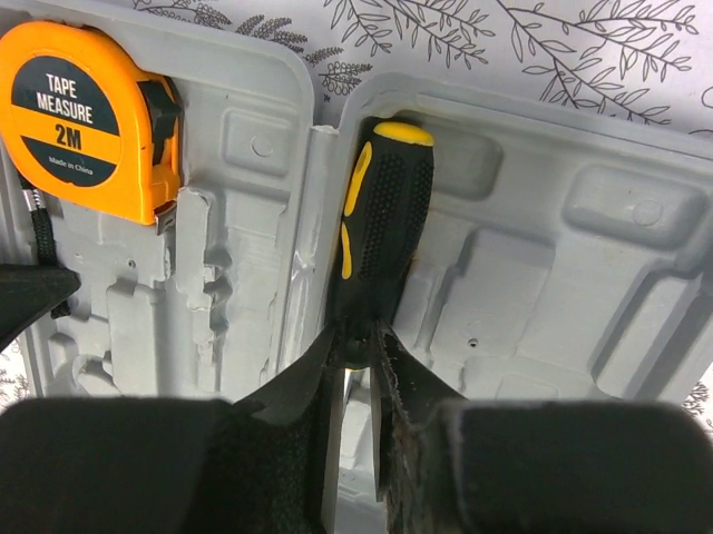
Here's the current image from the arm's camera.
[request] With sorted(objs, key=lambda o: o.x), would the tape measure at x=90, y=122 appear before or after a detection at the image's centre column?
[reply] before
[request] Relative to the tape measure, is steering to the left a move away from or toward it?
[reply] toward
